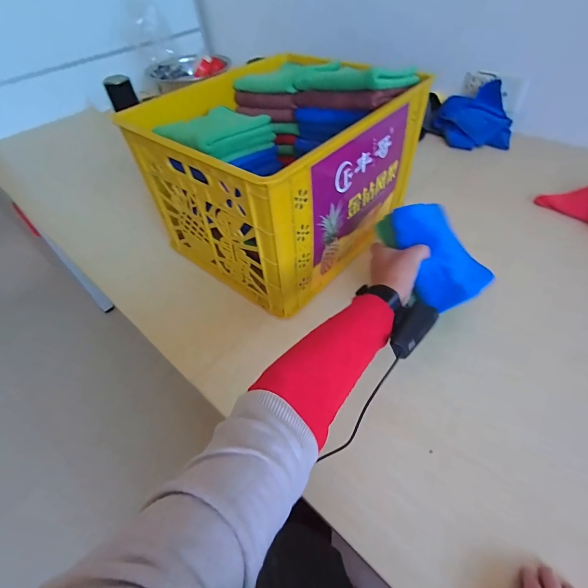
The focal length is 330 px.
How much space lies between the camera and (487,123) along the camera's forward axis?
42.85 inches

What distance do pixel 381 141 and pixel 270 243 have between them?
0.281 m

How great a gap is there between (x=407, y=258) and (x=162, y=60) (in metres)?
1.624

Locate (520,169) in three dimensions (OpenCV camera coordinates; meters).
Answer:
(0.659, -0.363, 0.949)

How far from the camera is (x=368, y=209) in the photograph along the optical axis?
2.120ft

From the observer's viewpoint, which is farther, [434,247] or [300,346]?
[434,247]

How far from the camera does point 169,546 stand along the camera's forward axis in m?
0.164

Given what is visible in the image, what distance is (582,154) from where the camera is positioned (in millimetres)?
1004

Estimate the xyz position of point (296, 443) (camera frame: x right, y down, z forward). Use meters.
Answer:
(0.002, 0.120, 0.263)

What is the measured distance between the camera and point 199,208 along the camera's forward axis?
58.4 centimetres

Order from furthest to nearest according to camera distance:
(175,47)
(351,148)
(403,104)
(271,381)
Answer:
(175,47) > (403,104) > (351,148) > (271,381)

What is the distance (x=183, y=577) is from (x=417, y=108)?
744 millimetres

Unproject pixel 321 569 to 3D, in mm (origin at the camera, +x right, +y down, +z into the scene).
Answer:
(45, 446, 528)

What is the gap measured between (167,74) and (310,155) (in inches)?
58.73

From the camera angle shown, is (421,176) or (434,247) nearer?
(434,247)

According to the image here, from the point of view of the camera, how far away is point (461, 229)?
685 mm

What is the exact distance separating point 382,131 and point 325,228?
0.192 metres

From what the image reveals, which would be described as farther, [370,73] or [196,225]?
[196,225]

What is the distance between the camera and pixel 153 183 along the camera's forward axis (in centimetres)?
65.3

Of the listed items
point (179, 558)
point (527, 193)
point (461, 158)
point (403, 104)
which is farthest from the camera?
point (461, 158)

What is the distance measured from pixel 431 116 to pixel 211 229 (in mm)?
991

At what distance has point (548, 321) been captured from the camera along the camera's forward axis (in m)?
0.548

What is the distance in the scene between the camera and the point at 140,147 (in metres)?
0.581
